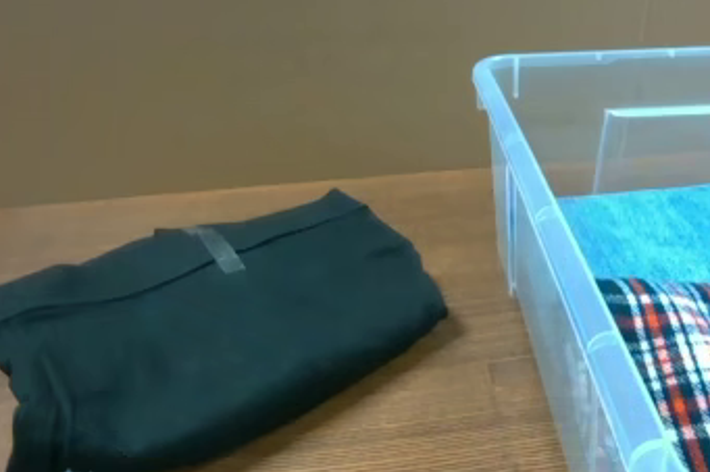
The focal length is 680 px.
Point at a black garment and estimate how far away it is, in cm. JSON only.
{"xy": [167, 350], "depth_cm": 34.4}
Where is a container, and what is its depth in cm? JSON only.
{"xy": [671, 117], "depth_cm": 46.8}
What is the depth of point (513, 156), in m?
0.304
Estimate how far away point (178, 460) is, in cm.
31.1
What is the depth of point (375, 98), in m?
0.585
